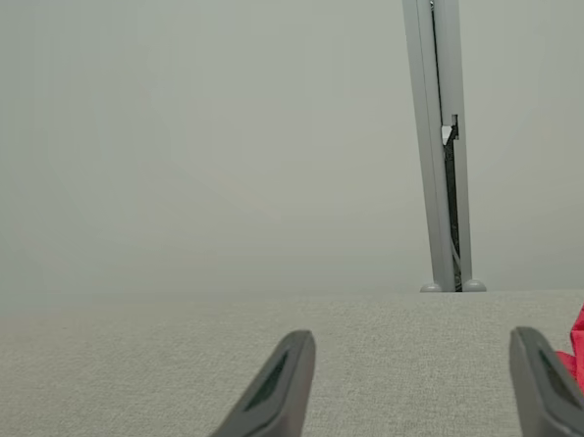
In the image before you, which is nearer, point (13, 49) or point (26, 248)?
point (13, 49)

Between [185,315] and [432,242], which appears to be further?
[432,242]

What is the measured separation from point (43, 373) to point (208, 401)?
0.190m

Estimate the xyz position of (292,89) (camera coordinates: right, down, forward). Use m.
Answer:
(0.004, -0.180, 0.744)

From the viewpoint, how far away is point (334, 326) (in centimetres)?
44.1

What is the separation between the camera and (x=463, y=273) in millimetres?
750

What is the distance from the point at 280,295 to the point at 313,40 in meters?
0.409

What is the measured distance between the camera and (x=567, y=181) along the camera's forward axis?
2.109 feet

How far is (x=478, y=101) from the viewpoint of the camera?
26.01 inches

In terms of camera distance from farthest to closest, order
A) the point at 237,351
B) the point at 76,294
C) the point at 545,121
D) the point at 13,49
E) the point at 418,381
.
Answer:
the point at 76,294
the point at 13,49
the point at 545,121
the point at 237,351
the point at 418,381

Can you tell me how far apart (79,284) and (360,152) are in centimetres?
60.9

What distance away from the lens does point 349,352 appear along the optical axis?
0.384m

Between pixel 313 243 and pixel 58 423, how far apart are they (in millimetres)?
489

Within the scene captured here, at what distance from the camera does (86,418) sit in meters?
0.379

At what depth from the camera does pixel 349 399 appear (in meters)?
0.324

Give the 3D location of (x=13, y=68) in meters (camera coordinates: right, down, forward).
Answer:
(-0.416, -0.223, 0.890)

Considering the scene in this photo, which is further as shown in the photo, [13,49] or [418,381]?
[13,49]

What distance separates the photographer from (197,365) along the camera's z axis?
1.378 ft

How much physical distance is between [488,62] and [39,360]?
619 mm

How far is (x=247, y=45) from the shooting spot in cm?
74.5

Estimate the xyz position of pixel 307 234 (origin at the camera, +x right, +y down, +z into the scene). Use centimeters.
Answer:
(2.6, 2.7, 81.0)

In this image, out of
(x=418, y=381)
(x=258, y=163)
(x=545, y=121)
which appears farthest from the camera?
(x=258, y=163)

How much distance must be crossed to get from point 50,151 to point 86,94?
0.429 ft
